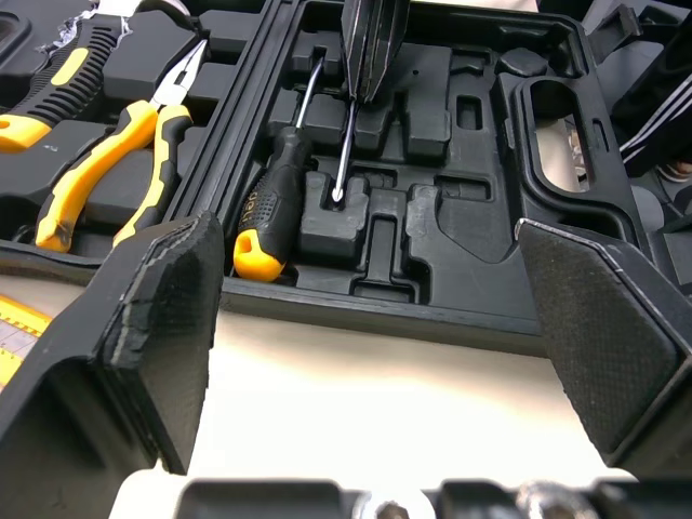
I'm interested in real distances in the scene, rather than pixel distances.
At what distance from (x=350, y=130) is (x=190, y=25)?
0.128 meters

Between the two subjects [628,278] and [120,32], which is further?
[120,32]

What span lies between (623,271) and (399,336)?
131 mm

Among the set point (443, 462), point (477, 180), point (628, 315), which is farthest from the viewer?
point (477, 180)

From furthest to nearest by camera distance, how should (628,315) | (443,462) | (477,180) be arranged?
1. (477,180)
2. (443,462)
3. (628,315)

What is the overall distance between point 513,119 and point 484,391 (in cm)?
15.4

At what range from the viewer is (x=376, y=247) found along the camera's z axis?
206mm

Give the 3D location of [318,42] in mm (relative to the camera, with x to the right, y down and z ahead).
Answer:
(-16, -129, 252)

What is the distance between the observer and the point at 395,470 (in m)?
0.162

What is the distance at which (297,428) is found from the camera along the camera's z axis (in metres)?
0.171

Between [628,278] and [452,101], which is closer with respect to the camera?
[628,278]

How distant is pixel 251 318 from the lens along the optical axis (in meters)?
0.196

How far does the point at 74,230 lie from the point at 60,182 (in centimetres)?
2.2

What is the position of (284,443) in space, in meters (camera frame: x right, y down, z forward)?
(-0.024, 0.073, 0.168)

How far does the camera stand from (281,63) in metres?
0.238

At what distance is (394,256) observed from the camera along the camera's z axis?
20.2cm

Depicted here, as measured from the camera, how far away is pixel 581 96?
245mm

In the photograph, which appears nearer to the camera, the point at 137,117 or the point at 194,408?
the point at 194,408

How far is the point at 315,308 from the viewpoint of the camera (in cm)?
17.4

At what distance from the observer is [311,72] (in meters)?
0.243

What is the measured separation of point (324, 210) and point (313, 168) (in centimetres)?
3.3

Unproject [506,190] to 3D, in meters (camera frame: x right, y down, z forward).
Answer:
(0.085, -0.036, 0.225)

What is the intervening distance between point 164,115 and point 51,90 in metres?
0.065
